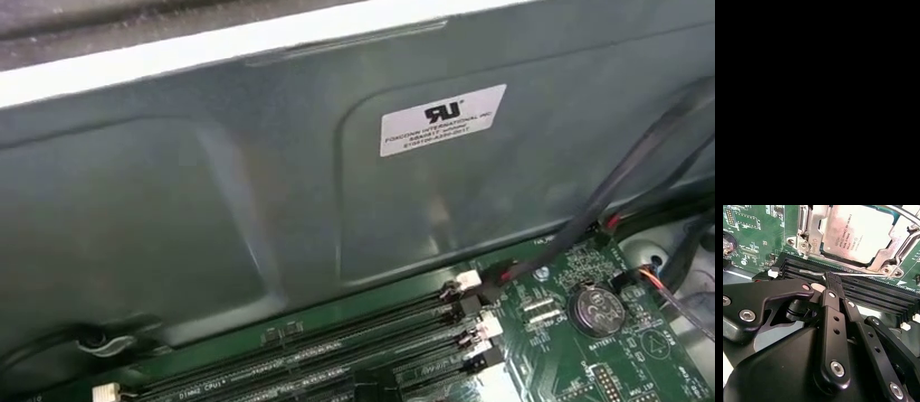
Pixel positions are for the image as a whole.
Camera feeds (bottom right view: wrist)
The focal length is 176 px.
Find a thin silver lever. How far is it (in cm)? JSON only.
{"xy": [859, 274], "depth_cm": 15.6}
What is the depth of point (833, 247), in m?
0.134
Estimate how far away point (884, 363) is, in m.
0.078
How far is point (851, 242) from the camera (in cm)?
12.6
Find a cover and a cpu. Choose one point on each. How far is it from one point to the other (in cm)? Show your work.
Cover: pixel (814, 231), depth ≈ 12.7 cm
Cpu: pixel (857, 231), depth ≈ 11.7 cm
Difference across the image ≈ 2.9 cm
Depth difference = 12.7 - 11.7 = 1.0 cm
Distance = sqrt(difference across the image^2 + depth difference^2) = sqrt(2.9^2 + 1.0^2) = 3.1 cm
